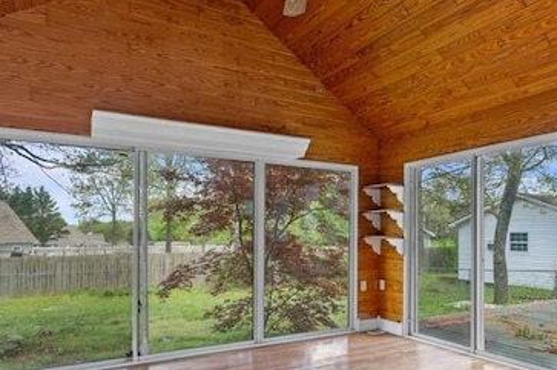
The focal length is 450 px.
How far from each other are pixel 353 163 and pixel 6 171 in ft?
11.7

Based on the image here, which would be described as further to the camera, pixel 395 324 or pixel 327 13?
pixel 395 324

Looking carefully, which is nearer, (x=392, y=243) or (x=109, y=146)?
(x=109, y=146)

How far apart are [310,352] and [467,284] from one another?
5.94 feet

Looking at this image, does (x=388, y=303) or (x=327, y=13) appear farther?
(x=388, y=303)

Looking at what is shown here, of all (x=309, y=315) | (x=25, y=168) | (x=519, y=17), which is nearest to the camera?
(x=519, y=17)

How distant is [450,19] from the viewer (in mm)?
3652

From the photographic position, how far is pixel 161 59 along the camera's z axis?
15.1ft

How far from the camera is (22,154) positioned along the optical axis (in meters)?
4.06

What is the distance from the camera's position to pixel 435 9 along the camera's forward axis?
12.0ft

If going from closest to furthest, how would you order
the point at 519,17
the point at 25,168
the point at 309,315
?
the point at 519,17 → the point at 25,168 → the point at 309,315

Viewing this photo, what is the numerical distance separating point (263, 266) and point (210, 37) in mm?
2409

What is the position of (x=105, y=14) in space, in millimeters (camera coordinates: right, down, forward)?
(-1514, -1482, 4393)

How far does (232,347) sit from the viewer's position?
4660 mm

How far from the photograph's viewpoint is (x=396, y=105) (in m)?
5.00

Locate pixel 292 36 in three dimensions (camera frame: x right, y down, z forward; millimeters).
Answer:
(173, -1539, 4980)

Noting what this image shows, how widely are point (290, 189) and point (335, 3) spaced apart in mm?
1950

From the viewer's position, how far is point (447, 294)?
4784mm

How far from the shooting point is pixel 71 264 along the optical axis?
409cm

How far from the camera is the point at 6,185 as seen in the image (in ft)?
13.1

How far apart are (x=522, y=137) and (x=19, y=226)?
4464 mm

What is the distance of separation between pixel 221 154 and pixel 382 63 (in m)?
1.85

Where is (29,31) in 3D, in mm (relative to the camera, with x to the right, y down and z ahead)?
(-2026, -1234, 4119)
